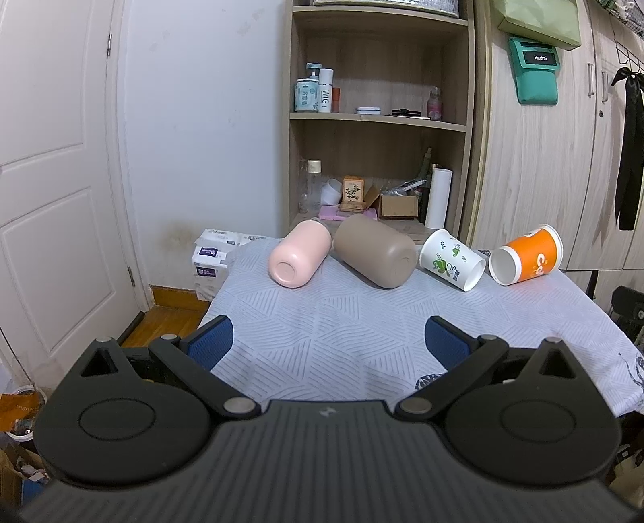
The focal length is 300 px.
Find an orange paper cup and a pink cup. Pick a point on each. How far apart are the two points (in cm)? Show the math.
Orange paper cup: at (527, 255), depth ≈ 38.1 cm
Pink cup: at (298, 255), depth ≈ 36.3 cm
Offset in the image plane ≈ 34.0 cm
Depth offset = 38.1 - 36.3 = 1.8 cm
Straight-line distance = sqrt(offset in the image plane^2 + depth offset^2) = sqrt(34.0^2 + 1.8^2) = 34.0 cm
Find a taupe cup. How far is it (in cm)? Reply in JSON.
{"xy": [374, 251], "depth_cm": 37.5}
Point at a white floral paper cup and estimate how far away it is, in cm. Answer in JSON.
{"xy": [452, 259], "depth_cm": 38.1}
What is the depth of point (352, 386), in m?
0.239
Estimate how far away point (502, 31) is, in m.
0.485
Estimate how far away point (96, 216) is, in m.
0.998
